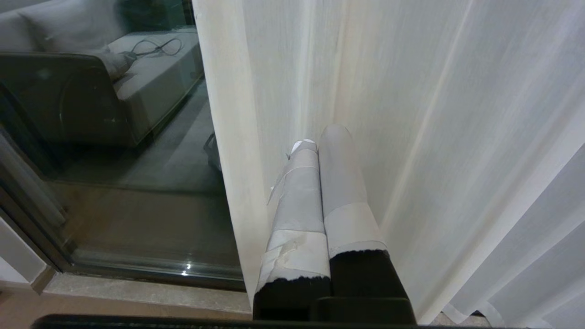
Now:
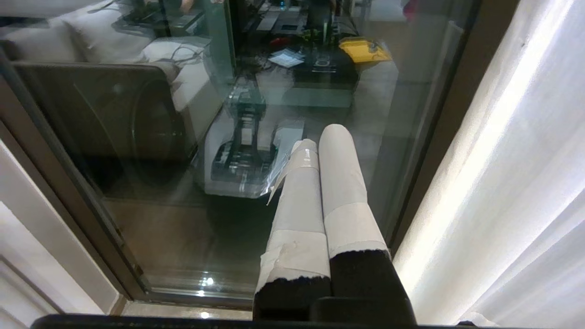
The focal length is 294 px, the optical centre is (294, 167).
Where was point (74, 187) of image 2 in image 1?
out of view
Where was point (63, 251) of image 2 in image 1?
out of view
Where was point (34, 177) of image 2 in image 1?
out of view
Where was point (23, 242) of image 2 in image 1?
out of view
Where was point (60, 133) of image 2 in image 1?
out of view
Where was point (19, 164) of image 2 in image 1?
out of view
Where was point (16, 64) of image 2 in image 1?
out of view
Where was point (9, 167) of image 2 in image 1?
out of view
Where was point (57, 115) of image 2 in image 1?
out of view
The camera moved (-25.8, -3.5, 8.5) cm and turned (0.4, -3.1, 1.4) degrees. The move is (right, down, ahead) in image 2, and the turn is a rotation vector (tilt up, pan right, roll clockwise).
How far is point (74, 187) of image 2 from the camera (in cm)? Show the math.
Match in image 1: out of view, so can't triangulate
Depth by eye ≈ 86.4 cm
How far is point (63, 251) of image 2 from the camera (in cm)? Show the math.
Match in image 1: out of view, so can't triangulate
Depth by eye ≈ 96.4 cm
